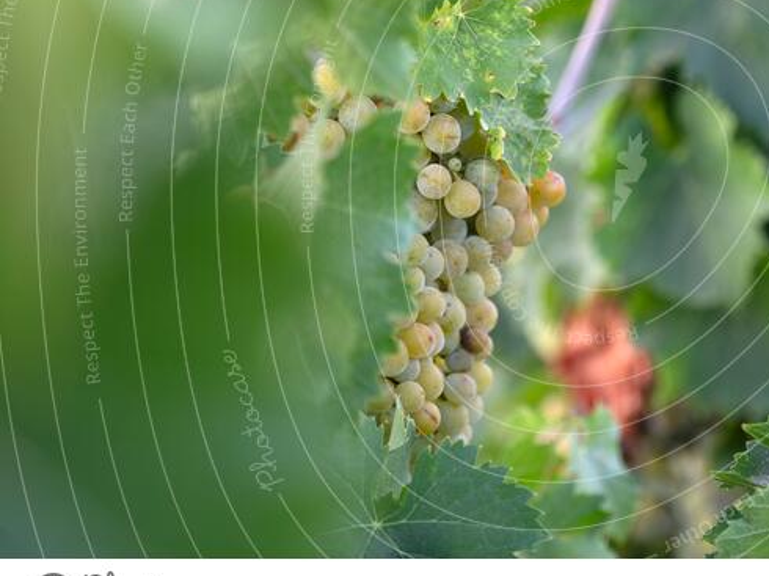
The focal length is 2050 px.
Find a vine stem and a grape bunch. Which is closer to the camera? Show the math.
Vine stem: at (600, 8), depth ≈ 137.6 cm
Grape bunch: at (446, 255), depth ≈ 86.7 cm
Comparison: 86.7 < 137.6
Answer: grape bunch
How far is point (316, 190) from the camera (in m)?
0.794
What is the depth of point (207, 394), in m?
0.752
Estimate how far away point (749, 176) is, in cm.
153.0
